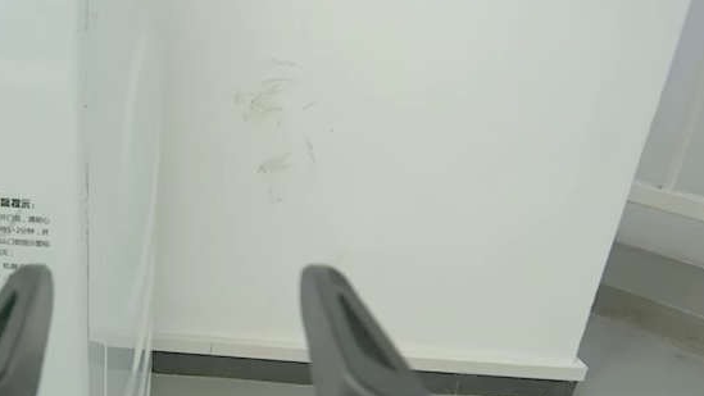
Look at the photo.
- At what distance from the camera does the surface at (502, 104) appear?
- ~96.1 centimetres.
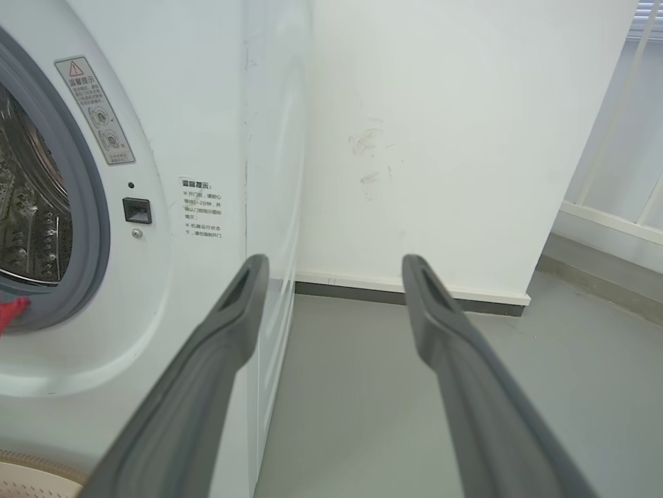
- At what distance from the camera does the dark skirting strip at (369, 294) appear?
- ~100.2 centimetres.
